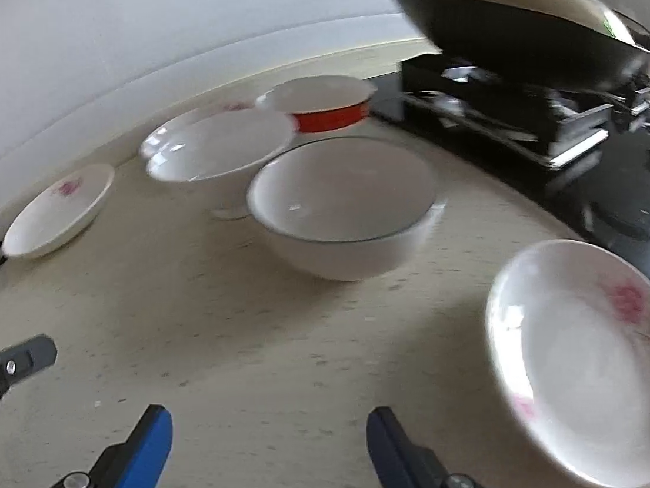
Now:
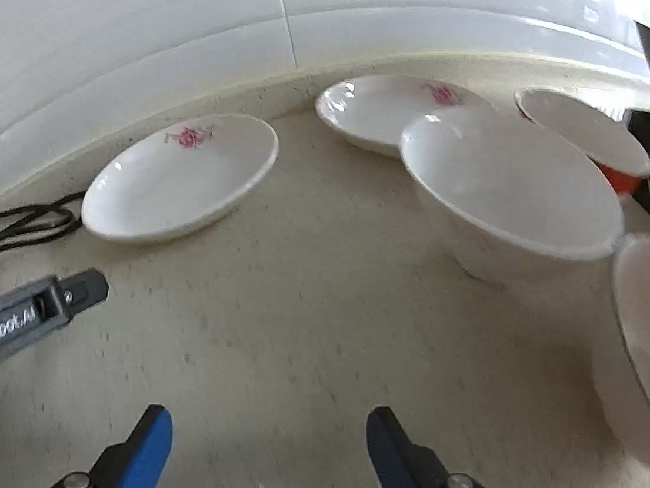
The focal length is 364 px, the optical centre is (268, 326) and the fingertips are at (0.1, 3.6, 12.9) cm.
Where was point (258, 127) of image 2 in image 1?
[104, 171]
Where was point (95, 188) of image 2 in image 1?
[9, 235]
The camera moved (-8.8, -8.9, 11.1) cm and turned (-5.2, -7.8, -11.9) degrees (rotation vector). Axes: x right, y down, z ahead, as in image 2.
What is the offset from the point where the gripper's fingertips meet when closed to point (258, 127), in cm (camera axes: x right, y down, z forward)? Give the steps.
In image 1: (104, 171)
Lens distortion: too large to triangulate
Estimated depth ≈ 28.0 cm
Right of the camera ≈ -0.9 cm
Down from the camera ≈ -17.1 cm
Offset = (right, down, depth) − fingertips = (-0.9, -17.1, 28.0) − (0.1, 3.6, 12.9) = (-1.0, -20.7, 15.1) cm
Is that point where the fingertips would close? no
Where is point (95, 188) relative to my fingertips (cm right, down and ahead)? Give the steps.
In image 1: (9, 235)
Lens distortion: too large to triangulate
Estimated depth ≈ 25.6 cm
Right of the camera ≈ -14.1 cm
Down from the camera ≈ -11.1 cm
Offset = (right, down, depth) − fingertips = (-14.1, -11.1, 25.6) − (0.1, 3.6, 12.9) = (-14.2, -14.7, 12.7) cm
Is that point where the fingertips would close? no
